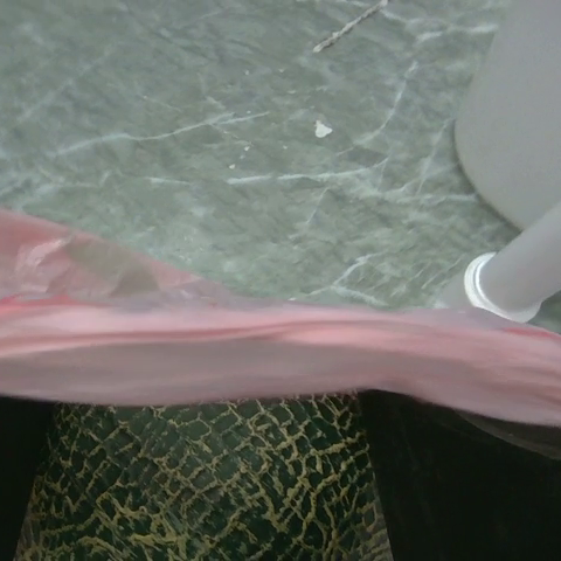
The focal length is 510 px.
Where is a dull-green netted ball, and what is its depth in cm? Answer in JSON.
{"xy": [202, 480], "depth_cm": 9.6}
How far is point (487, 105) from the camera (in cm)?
25.3
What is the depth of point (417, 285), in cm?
26.7
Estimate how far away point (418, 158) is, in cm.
30.3
